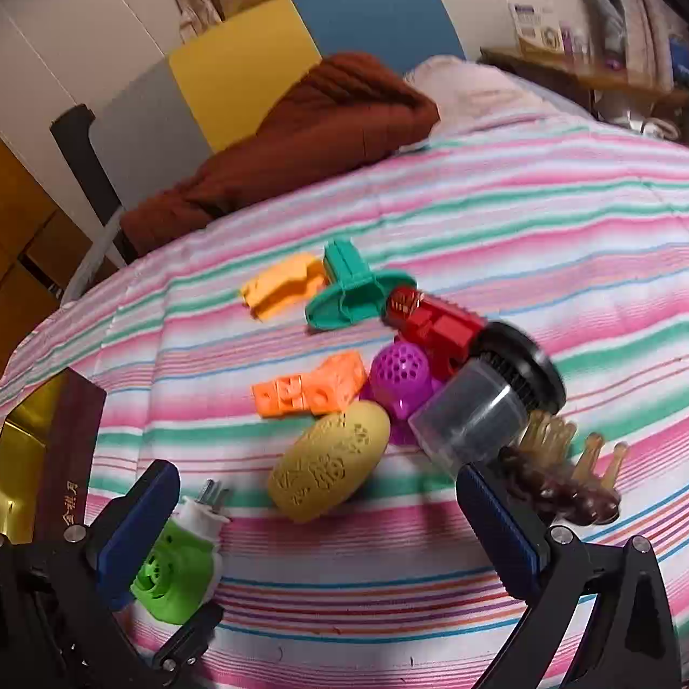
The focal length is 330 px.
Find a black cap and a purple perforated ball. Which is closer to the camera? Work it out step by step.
Black cap: at (543, 375), depth ≈ 12.0 cm
Purple perforated ball: at (401, 373), depth ≈ 15.8 cm
Compare the depths: 12.0 < 15.8
Answer: black cap
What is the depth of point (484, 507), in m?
0.086
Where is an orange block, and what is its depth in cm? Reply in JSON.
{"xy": [312, 392], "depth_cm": 19.2}
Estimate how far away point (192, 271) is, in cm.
35.8
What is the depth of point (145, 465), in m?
0.230
